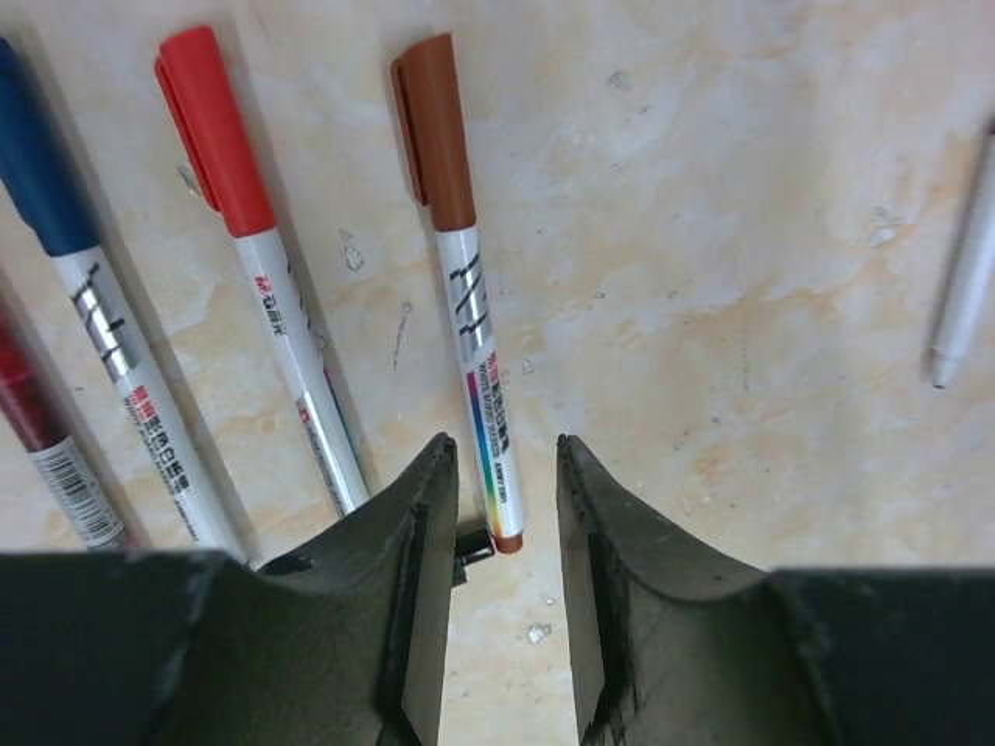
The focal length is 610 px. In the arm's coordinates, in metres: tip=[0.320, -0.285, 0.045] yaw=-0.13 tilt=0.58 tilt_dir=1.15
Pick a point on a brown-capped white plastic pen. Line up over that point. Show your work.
Brown-capped white plastic pen: pixel (467, 296)
Where the gripper would land: (497, 422)
Offset right in the image ≈ -0.008 m
Offset up in the image ≈ 0.036 m
Image right, in the arm's axes = (cos(yaw), sin(yaw)) = (cos(-0.13), sin(-0.13)) = (0.992, -0.130)
Image up, in the arm's axes = (-sin(yaw), cos(yaw)) = (0.130, 0.992)
Move = offset right · image right + offset up · image up = -0.008 · (0.992, -0.130) + 0.036 · (0.130, 0.992) = (-0.003, 0.037) m
New position = tip + move = (0.320, -0.285) + (-0.003, 0.037) = (0.317, -0.248) m
Distance to move = √((-0.003)² + 0.037²) = 0.037 m
Lined up before the move (within 0.02 m)? 0.037 ≥ 0.02, so no
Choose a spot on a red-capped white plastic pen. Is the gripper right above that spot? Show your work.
Red-capped white plastic pen: pixel (257, 272)
Where the gripper would land: (497, 422)
Offset right in the image ≈ -0.057 m
Offset up in the image ≈ 0.044 m
Image right, in the arm's axes = (cos(yaw), sin(yaw)) = (cos(-0.13), sin(-0.13)) = (0.992, -0.130)
Image up, in the arm's axes = (-sin(yaw), cos(yaw)) = (0.130, 0.992)
Move = offset right · image right + offset up · image up = -0.057 · (0.992, -0.130) + 0.044 · (0.130, 0.992) = (-0.051, 0.051) m
New position = tip + move = (0.320, -0.285) + (-0.051, 0.051) = (0.269, -0.234) m
Distance to move = √((-0.051)² + 0.051²) = 0.072 m
Lined up (within 0.02 m)? 0.072 ≥ 0.02, so no
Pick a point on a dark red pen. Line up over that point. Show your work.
Dark red pen: pixel (39, 428)
Where the gripper would land: (497, 422)
Offset right in the image ≈ -0.113 m
Offset up in the image ≈ 0.008 m
Image right, in the arm's axes = (cos(yaw), sin(yaw)) = (cos(-0.13), sin(-0.13)) = (0.992, -0.130)
Image up, in the arm's axes = (-sin(yaw), cos(yaw)) = (0.130, 0.992)
Move = offset right · image right + offset up · image up = -0.113 · (0.992, -0.130) + 0.008 · (0.130, 0.992) = (-0.111, 0.023) m
New position = tip + move = (0.320, -0.285) + (-0.111, 0.023) = (0.209, -0.262) m
Distance to move = √((-0.111)² + 0.023²) = 0.113 m
Lined up before the move (within 0.02 m)? 0.113 ≥ 0.02, so no
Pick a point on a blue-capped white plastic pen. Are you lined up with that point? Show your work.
Blue-capped white plastic pen: pixel (86, 311)
Where the gripper would land: (497, 422)
Offset right in the image ≈ -0.095 m
Offset up in the image ≈ 0.037 m
Image right, in the arm's axes = (cos(yaw), sin(yaw)) = (cos(-0.13), sin(-0.13)) = (0.992, -0.130)
Image up, in the arm's axes = (-sin(yaw), cos(yaw)) = (0.130, 0.992)
Move = offset right · image right + offset up · image up = -0.095 · (0.992, -0.130) + 0.037 · (0.130, 0.992) = (-0.089, 0.049) m
New position = tip + move = (0.320, -0.285) + (-0.089, 0.049) = (0.231, -0.236) m
Distance to move = √((-0.089)² + 0.049²) = 0.102 m
Lined up (within 0.02 m)? 0.102 ≥ 0.02, so no
